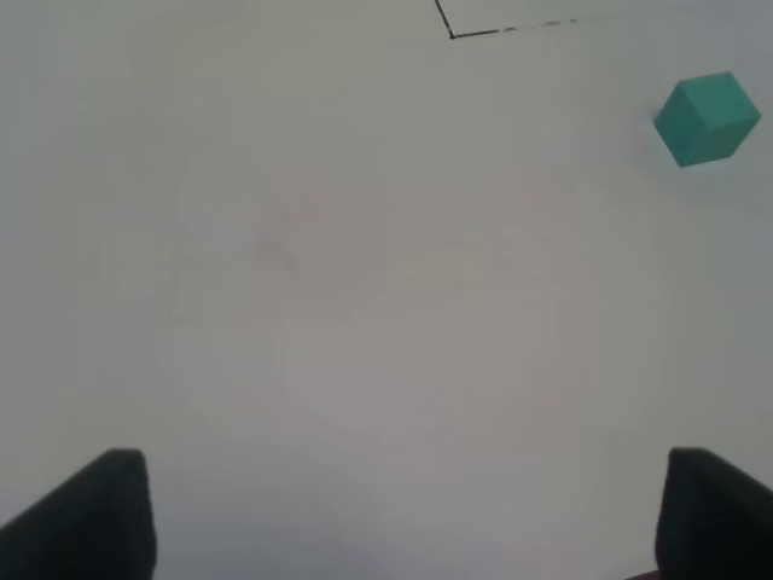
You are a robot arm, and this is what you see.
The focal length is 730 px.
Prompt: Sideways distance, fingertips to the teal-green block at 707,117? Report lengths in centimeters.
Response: Right: 18.8 cm.

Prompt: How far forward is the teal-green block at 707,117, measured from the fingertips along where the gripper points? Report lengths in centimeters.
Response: 34.8 cm.

